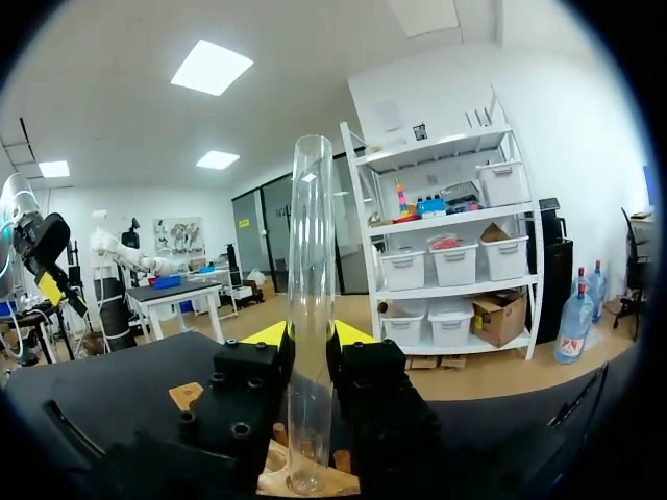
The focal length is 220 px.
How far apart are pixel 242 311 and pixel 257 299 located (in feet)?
1.52

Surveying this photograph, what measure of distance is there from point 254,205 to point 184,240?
66.20 inches

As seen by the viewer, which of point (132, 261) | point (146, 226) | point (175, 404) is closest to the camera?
point (175, 404)

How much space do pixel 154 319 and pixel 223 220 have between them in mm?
4058

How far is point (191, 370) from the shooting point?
323 mm

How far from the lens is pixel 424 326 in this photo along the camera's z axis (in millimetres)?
1322

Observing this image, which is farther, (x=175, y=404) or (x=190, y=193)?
(x=190, y=193)

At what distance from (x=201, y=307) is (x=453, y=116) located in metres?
4.22

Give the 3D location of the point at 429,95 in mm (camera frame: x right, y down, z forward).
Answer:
(966, -1258, 1393)

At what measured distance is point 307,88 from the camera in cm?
207.6

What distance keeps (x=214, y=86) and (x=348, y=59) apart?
4.338ft

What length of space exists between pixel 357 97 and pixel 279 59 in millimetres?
853

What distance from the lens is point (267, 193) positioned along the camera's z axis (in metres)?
4.16

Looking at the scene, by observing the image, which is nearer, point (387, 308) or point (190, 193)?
point (387, 308)

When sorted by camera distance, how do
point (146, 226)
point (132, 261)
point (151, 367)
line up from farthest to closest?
1. point (146, 226)
2. point (132, 261)
3. point (151, 367)

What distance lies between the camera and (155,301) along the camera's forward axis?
1.12 meters

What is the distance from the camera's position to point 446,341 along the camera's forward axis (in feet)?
3.60

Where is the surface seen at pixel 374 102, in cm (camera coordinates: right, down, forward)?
(53.3, -129.0, 169.3)

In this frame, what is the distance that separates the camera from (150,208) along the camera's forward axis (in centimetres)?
350.2

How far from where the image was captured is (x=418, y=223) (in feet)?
3.85

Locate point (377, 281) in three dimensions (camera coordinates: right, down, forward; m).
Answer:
(0.417, 0.273, 1.461)

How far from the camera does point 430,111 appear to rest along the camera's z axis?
1425mm

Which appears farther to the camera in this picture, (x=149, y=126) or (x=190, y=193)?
(x=190, y=193)
